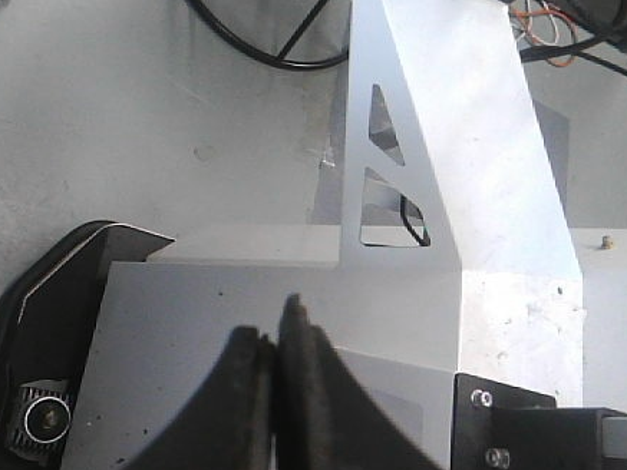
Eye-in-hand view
Prompt: How far back from the lens is pixel x=280, y=340?
A) 12.7 centimetres
B) 19.8 centimetres
C) 30.8 centimetres
Response: A

Prompt: Is pixel x=122, y=429 further away from the camera than pixel x=224, y=43?
A) Yes
B) No
Response: B

Prompt: Nearer to camera: pixel x=139, y=50, or pixel x=138, y=333?
A) pixel x=139, y=50
B) pixel x=138, y=333
Response: B

